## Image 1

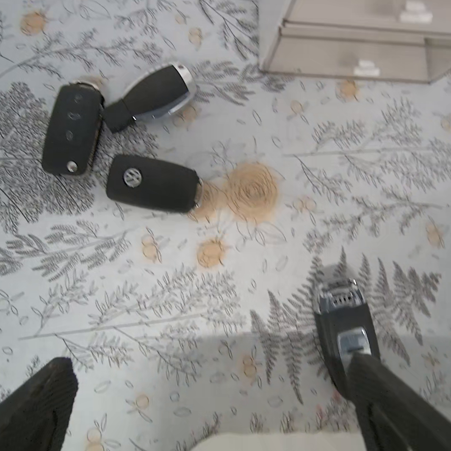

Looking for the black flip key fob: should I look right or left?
left
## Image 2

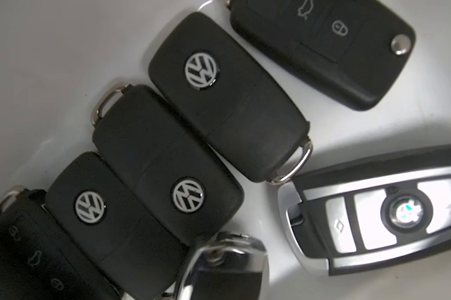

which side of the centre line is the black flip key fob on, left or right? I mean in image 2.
left
